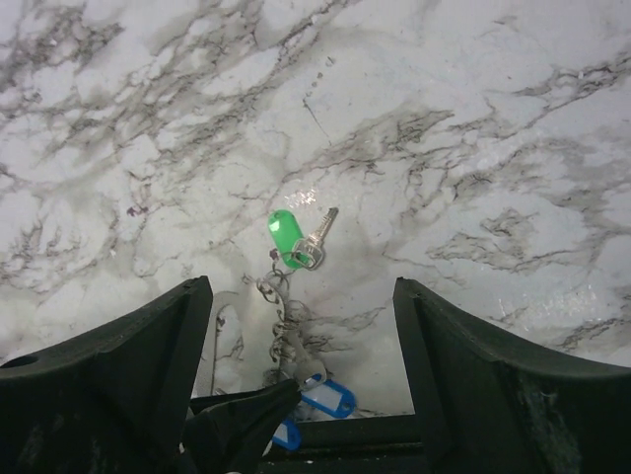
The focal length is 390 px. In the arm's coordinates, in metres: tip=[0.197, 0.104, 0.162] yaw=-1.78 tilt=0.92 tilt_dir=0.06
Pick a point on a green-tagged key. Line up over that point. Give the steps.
Green-tagged key: pixel (283, 227)
Going straight down, the gripper lands at: (378, 265)
Error right in the picture ≈ -0.075 m
Error up in the picture ≈ 0.029 m
Picture right, in the arm's axes = (cos(yaw), sin(yaw)) = (cos(-1.78), sin(-1.78)) = (-0.208, -0.978)
Picture up, in the arm's axes = (-sin(yaw), cos(yaw)) = (0.978, -0.208)
Move = error right * picture right + error up * picture up = -0.075 * (-0.208, -0.978) + 0.029 * (0.978, -0.208) = (0.044, 0.067) m
New position = tip + move = (0.197, 0.104) + (0.044, 0.067) = (0.241, 0.171) m
Length of the move = sqrt(0.044^2 + 0.067^2) = 0.080 m
Lined up to begin with (within 0.02 m)? 0.080 >= 0.02, so no
